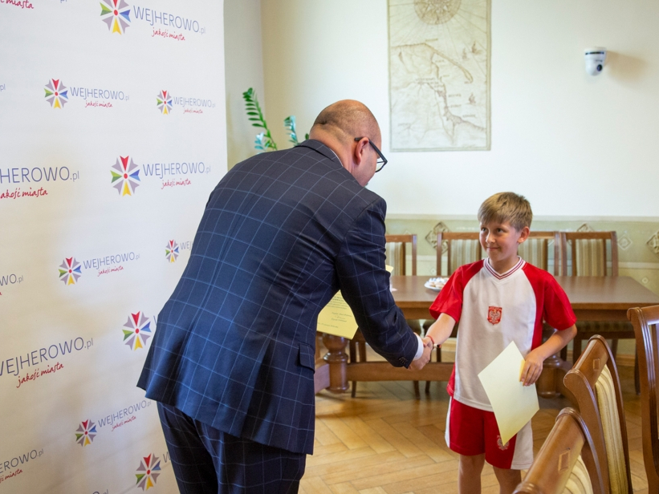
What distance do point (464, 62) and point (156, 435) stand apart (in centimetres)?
364

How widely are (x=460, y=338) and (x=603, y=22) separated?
11.0ft

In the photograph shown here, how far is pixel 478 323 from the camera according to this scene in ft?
7.01

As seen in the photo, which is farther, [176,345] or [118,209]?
[118,209]

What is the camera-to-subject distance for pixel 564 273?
13.5ft

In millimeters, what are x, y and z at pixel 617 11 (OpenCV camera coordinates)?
(2045, -1673, 4420)

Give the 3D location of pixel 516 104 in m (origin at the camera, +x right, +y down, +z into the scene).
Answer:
(1.42, -1.08, 4.69)

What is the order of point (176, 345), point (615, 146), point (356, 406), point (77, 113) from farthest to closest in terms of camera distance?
point (615, 146) → point (356, 406) → point (77, 113) → point (176, 345)

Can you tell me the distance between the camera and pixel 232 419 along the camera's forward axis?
4.55 feet

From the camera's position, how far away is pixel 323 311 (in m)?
2.04

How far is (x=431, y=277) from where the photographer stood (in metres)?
3.87

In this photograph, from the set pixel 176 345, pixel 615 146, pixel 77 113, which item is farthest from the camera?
pixel 615 146

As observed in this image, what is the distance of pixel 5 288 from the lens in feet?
5.70

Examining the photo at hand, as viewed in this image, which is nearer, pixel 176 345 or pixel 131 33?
pixel 176 345

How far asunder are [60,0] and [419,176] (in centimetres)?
344

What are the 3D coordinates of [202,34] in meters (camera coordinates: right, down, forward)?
(-0.51, -0.86, 2.46)

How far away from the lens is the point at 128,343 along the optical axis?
218 centimetres

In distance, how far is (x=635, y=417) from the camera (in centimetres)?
352

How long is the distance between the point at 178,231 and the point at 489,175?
309cm

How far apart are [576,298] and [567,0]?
2.44 m

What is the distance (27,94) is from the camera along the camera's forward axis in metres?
1.78

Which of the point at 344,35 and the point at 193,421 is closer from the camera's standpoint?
the point at 193,421
